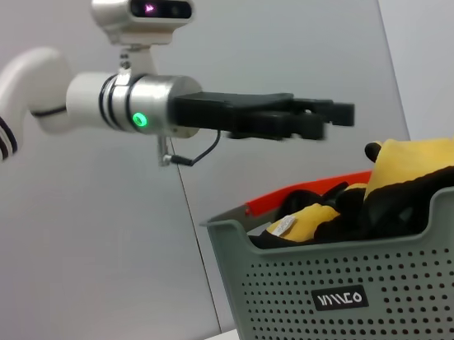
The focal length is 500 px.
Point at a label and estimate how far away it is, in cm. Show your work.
Position in the image: (348, 297)
Opposite edges: (338, 287), (341, 309)
Span in the image = √((341 − 338)² + (309 − 287)²) = 22 px
Real span ≈ 2.3 cm
Distance from the camera = focal length × real span ÷ span in the image = 500 × 2.3 ÷ 22 = 52.3 cm
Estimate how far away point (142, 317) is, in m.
0.76
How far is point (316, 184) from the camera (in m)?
0.74
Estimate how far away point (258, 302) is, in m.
0.55
